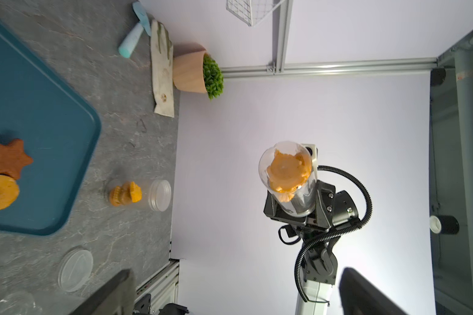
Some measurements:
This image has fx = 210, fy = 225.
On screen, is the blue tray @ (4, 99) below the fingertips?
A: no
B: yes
A: no
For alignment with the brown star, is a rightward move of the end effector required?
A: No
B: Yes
A: No
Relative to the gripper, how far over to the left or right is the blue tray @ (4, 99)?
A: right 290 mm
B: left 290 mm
B: left 290 mm
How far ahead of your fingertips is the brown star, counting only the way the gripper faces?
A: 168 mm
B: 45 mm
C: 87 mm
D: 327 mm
A: 168 mm
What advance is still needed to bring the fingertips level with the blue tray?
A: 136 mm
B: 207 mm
B: 207 mm
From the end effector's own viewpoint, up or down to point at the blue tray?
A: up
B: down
A: up
